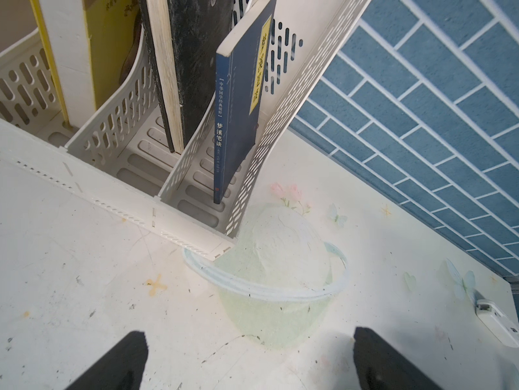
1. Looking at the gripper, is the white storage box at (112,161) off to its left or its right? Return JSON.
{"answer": "left"}
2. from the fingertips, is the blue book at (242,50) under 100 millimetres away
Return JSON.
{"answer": false}
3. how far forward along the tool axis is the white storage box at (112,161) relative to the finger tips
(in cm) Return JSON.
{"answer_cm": 20.1}
